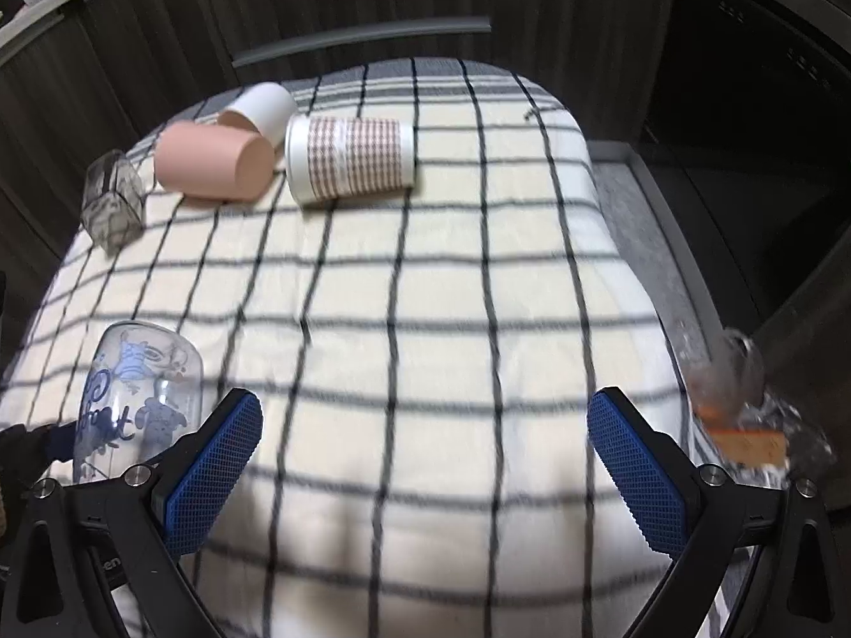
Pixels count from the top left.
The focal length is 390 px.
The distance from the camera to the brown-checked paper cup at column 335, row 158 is 271 millimeters.
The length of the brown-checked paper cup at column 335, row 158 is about 95 millimeters.
